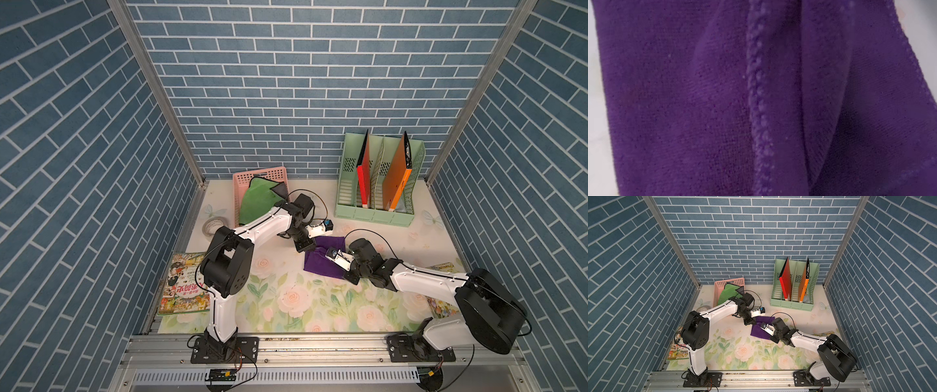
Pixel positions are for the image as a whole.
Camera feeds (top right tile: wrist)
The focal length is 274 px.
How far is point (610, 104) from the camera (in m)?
0.127
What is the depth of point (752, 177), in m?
0.124
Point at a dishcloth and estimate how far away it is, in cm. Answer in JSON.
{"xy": [684, 137], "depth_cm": 12.7}
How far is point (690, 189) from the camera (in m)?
0.123
